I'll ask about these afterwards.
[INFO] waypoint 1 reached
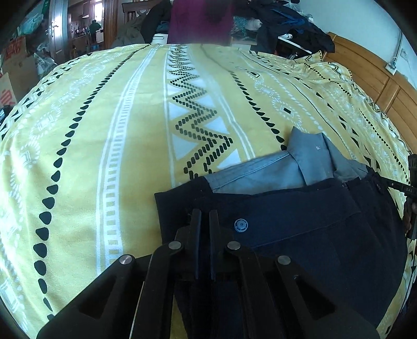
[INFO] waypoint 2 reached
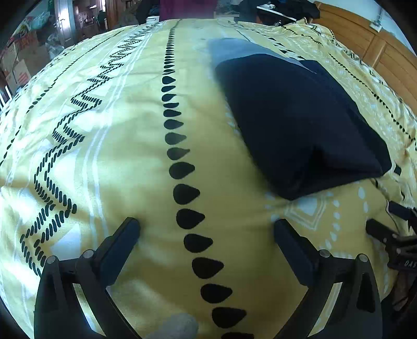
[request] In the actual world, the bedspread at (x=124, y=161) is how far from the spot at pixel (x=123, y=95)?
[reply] 11.3 cm
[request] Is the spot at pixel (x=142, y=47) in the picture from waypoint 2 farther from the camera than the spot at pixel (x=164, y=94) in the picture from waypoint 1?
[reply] yes
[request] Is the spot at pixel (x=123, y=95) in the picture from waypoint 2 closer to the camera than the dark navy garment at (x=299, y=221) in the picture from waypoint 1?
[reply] no
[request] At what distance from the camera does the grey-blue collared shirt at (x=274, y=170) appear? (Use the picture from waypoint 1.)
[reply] 19.2 cm
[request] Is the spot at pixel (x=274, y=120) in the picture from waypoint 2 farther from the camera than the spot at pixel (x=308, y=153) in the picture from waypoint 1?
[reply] no
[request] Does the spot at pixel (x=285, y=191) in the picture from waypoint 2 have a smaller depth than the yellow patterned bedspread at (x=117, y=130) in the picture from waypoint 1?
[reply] yes
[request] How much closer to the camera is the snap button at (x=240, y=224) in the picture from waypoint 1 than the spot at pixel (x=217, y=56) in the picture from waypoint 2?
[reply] 10.5 cm
